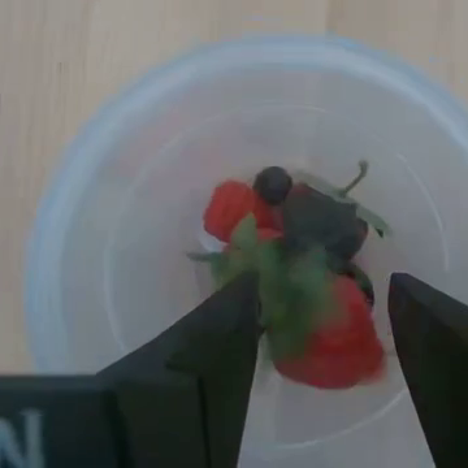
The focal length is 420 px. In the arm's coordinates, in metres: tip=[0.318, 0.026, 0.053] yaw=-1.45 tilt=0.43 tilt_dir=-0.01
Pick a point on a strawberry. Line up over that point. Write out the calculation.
Strawberry: at (339, 363)
Going straight down, the gripper lands at: (324, 303)
Gap right in the picture ≈ 0.002 m
Gap up in the picture ≈ -0.013 m
Picture right, in the arm's axes = (cos(yaw), sin(yaw)) = (cos(-1.45), sin(-1.45)) = (0.121, -0.993)
Picture up, in the arm's axes = (-sin(yaw), cos(yaw)) = (0.993, 0.121)
Move = gap right × picture right + gap up × picture up = 0.002 × (0.121, -0.993) + (-0.013) × (0.993, 0.121) = (-0.013, -0.004) m
Target = tip + move = (0.318, 0.026) + (-0.013, -0.004) = (0.305, 0.022) m
Length of the move = √((-0.013)² + (-0.004)²) = 0.014 m
Lined up before the move (within 0.02 m)? 0.014 < 0.02, so yes
